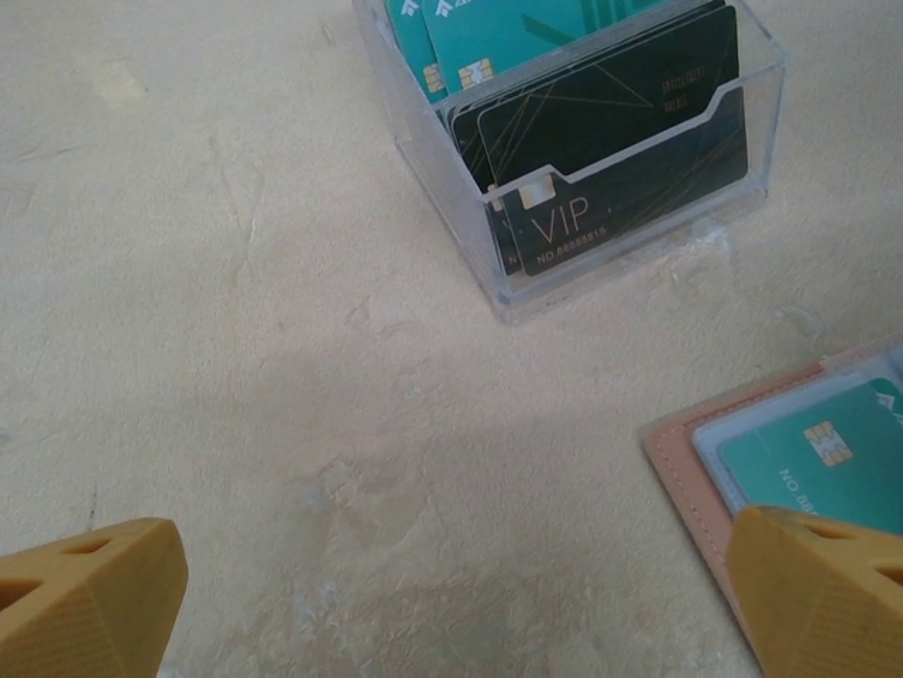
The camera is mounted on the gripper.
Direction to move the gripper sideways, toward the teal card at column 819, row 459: right.
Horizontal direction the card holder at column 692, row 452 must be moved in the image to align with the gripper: left.
